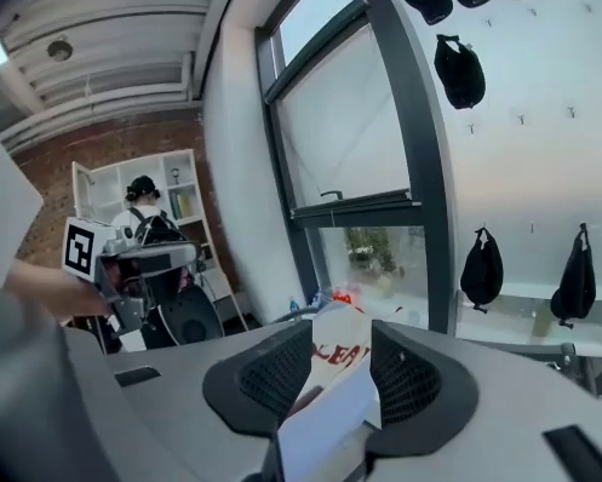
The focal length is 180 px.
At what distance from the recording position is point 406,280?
695mm

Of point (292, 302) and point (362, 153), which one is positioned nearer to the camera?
point (362, 153)

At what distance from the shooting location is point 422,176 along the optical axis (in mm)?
423

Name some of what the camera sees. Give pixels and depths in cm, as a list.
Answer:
- shirt [334, 353]: 34.3 cm

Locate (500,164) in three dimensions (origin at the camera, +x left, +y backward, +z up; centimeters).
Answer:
(-52.6, -28.3, 21.1)

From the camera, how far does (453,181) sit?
41.5cm

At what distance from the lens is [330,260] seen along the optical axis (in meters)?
1.140

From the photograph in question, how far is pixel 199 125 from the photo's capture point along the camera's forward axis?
5.903 ft

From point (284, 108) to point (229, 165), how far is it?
1.591 ft

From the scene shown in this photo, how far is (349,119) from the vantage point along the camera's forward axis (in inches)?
24.73

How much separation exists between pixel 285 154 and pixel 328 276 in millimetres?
846

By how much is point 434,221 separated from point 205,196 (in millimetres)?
2101

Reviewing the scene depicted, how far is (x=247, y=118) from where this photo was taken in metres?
1.022

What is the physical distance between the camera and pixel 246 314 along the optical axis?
2126mm

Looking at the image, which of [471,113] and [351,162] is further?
[351,162]

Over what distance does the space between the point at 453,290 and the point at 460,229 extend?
8.10 inches

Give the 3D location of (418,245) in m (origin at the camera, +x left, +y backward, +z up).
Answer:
(-0.434, -0.589, -0.019)

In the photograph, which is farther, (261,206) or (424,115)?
(261,206)
